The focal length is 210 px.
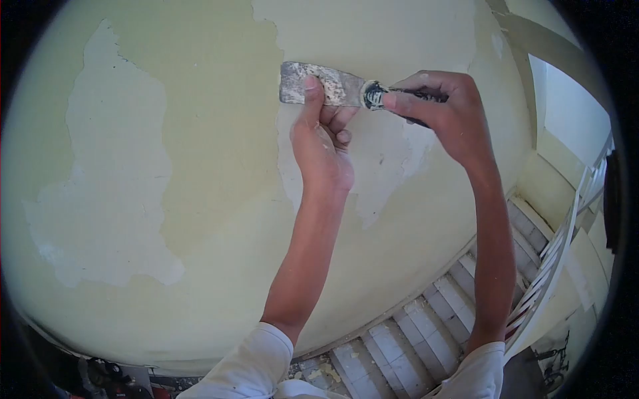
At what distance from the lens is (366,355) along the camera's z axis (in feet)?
4.701

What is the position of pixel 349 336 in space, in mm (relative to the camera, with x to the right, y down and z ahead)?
(362, 1168, 1466)

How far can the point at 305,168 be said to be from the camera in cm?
19.7

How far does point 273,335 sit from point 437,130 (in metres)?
0.310

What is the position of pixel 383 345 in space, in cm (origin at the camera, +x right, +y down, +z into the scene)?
(66.6, 126.4, 138.3)

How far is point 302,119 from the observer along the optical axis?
0.184 m

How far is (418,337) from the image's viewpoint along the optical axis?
50.94 inches

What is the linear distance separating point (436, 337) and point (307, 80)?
2.102m

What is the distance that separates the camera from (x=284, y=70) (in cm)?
18.5

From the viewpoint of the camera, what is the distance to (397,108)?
15.3 cm

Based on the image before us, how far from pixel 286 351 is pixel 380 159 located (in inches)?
13.34

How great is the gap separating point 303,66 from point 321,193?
13.5cm

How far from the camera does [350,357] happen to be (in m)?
1.412

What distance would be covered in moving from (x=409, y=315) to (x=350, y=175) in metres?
1.820

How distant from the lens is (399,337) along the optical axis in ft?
4.680

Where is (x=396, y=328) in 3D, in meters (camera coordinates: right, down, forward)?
(0.823, 1.186, 1.506)

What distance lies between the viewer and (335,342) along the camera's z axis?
144.6 centimetres
